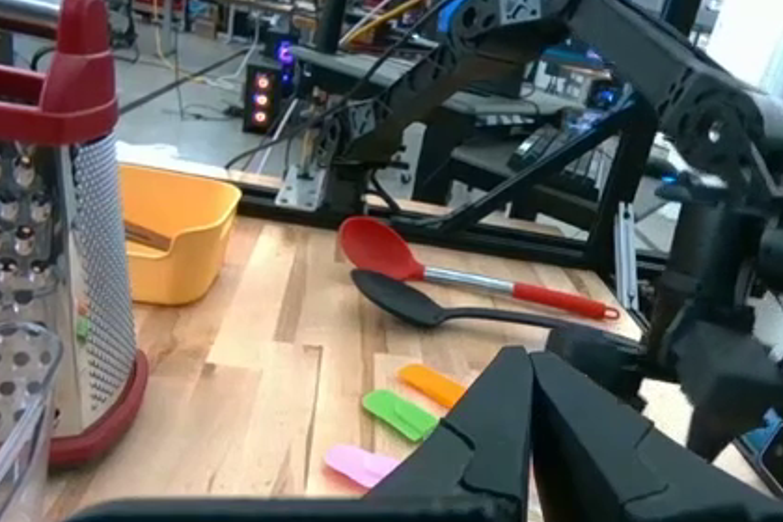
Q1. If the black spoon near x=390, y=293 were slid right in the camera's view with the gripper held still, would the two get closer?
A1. yes

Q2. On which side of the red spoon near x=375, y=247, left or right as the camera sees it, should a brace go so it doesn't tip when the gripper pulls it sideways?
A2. right

